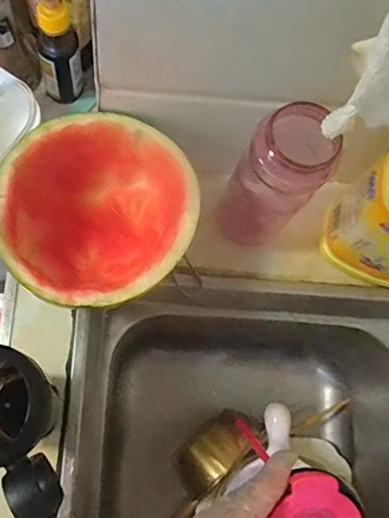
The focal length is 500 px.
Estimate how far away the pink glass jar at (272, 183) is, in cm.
49.8
